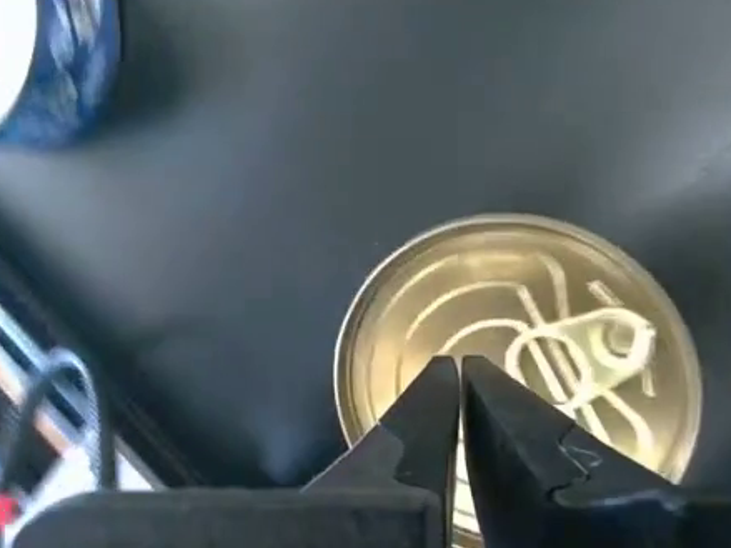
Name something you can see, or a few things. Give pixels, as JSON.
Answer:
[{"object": "pull-tab lid", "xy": [540, 353]}]

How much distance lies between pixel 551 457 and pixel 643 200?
0.113 metres

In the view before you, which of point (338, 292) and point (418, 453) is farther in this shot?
point (338, 292)

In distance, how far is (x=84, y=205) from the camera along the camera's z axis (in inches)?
9.08

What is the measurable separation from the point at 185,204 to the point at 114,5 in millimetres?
77

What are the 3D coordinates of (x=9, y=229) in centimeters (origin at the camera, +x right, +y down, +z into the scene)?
(-15.5, -2.0, 24.8)

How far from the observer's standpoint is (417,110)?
0.567 ft

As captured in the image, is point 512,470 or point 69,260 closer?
point 512,470

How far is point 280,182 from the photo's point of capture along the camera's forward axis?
0.196m

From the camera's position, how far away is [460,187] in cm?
17.1

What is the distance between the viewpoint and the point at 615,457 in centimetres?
6.2

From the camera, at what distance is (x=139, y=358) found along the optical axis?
0.232 metres

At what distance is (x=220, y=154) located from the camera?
20.2cm

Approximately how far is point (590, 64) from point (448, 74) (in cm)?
4.2

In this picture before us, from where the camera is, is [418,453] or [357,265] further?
[357,265]

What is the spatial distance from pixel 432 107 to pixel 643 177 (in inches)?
2.65

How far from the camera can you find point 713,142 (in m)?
0.142

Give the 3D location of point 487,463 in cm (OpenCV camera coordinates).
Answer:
(1.8, 2.8, 7.9)
